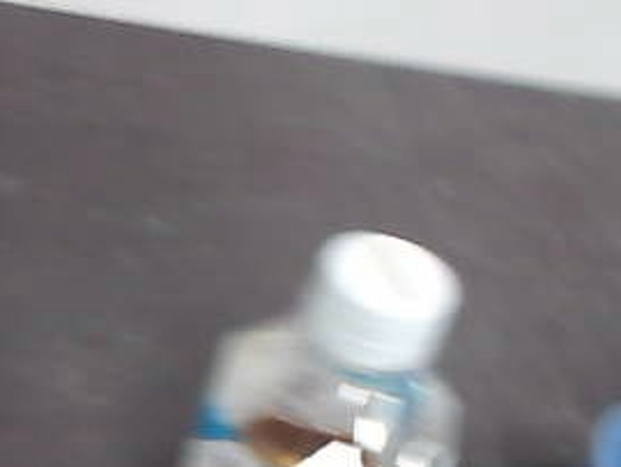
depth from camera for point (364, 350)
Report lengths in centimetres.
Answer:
23 cm.
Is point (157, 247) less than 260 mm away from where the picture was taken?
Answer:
No.
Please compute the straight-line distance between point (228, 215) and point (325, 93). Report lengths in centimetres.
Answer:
18 cm.
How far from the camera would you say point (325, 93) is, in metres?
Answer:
0.75 m.
